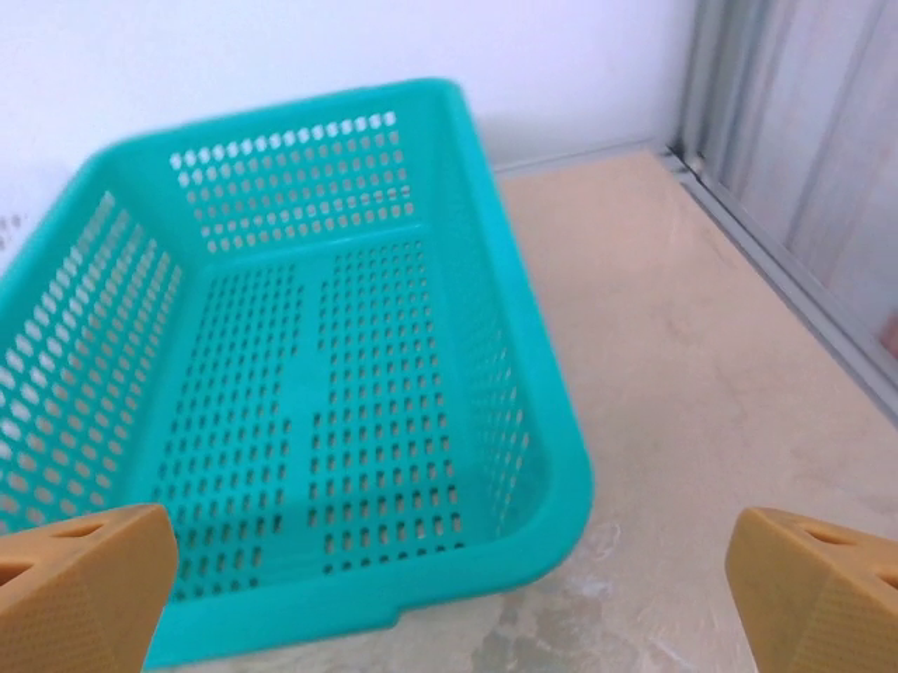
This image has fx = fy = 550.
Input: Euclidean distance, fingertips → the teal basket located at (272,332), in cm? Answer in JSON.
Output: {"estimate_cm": 31.1}
